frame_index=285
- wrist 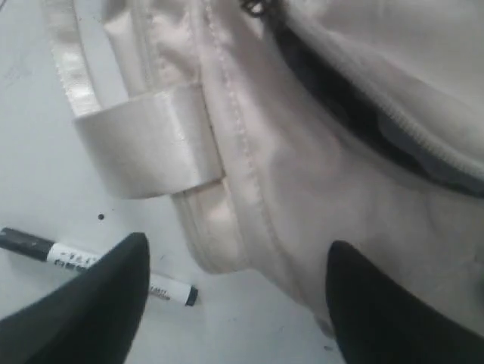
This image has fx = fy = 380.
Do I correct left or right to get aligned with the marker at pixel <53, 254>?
left
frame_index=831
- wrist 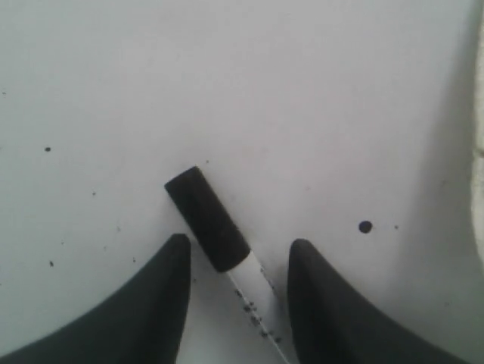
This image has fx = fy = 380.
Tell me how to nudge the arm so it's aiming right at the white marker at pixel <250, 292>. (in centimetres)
0.3 right, then 0.8 down
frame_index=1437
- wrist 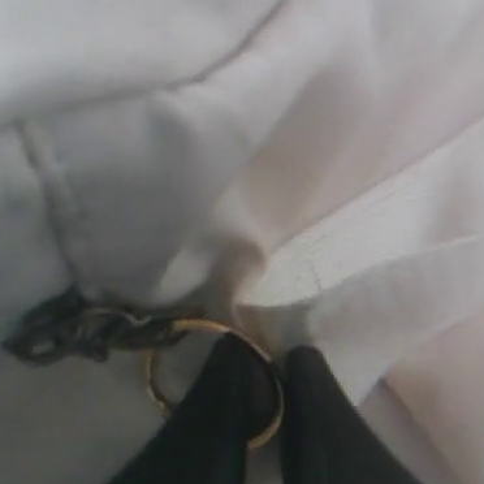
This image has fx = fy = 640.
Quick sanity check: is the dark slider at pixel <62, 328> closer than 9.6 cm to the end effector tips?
Yes.
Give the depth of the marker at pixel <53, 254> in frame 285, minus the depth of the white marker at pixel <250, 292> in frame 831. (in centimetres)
13.4
